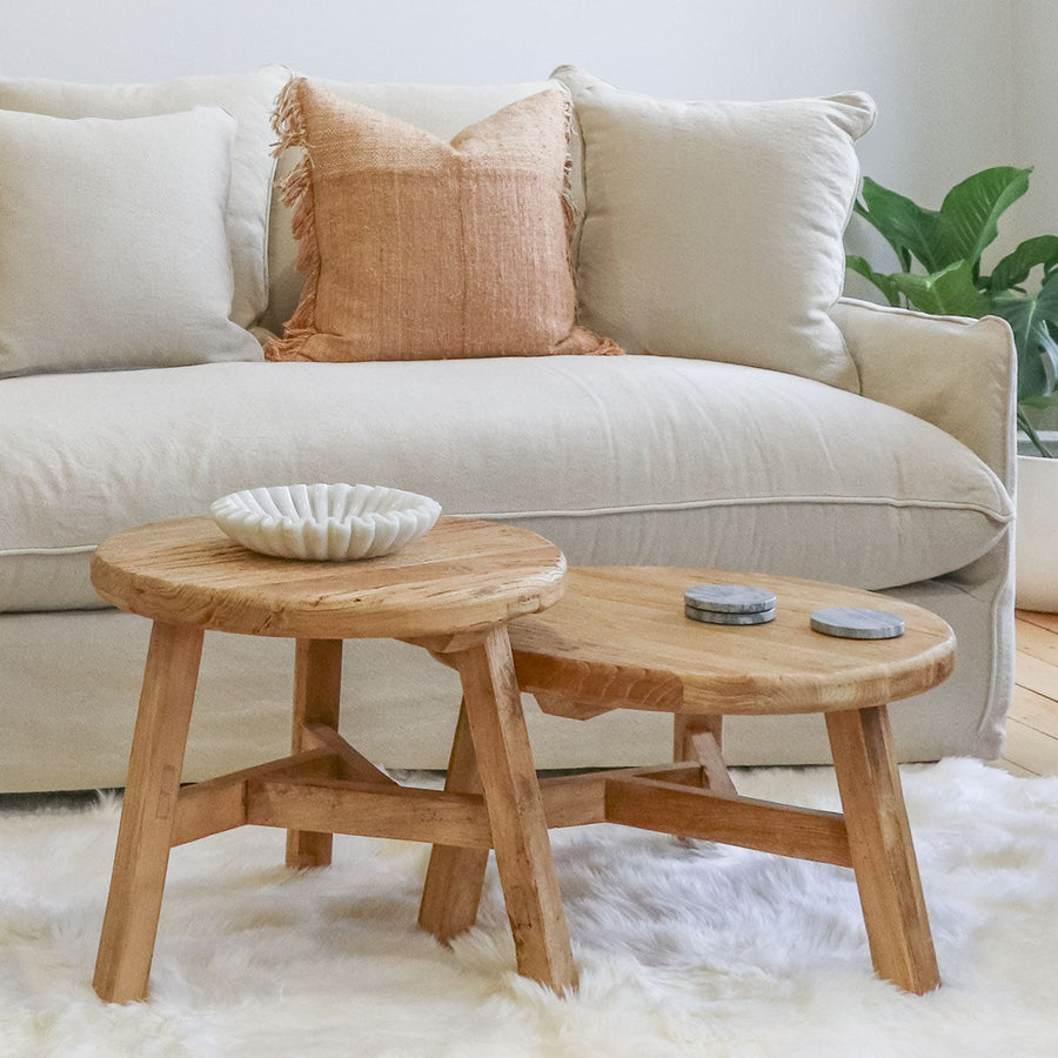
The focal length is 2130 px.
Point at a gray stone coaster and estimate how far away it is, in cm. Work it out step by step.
Pixel: (857, 623)
Opposite edges: (812, 620), (903, 627)
Size in the image = √((903 - 812)² + (627 - 620)²) = 91 px
Real size ≈ 10.0 cm
Depth = focal length × real size / size in the image = 2130 × 10.0 / 91 = 234.1 cm
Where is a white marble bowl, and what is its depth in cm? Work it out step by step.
Pixel: (325, 520)
Opposite edges: (214, 520), (435, 520)
Size in the image = 435 - 214 = 221 px
Real size ≈ 23.5 cm
Depth = focal length × real size / size in the image = 2130 × 23.5 / 221 = 226.5 cm
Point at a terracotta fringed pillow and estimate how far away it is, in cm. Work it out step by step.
Pixel: (430, 233)
Opposite edges: (282, 194), (571, 268)
Size in the image = √((571 - 282)² + (268 - 194)²) = 298 px
Real size ≈ 48.4 cm
Depth = focal length × real size / size in the image = 2130 × 48.4 / 298 = 345.9 cm
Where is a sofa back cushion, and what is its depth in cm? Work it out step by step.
Pixel: (718, 226)
Opposite edges: (554, 75), (857, 379)
Size in the image = √((857 - 554)² + (379 - 75)²) = 429 px
Real size ≈ 72.2 cm
Depth = focal length × real size / size in the image = 2130 × 72.2 / 429 = 358.5 cm
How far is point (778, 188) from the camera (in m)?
3.56
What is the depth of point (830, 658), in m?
2.25
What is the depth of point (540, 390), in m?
3.06
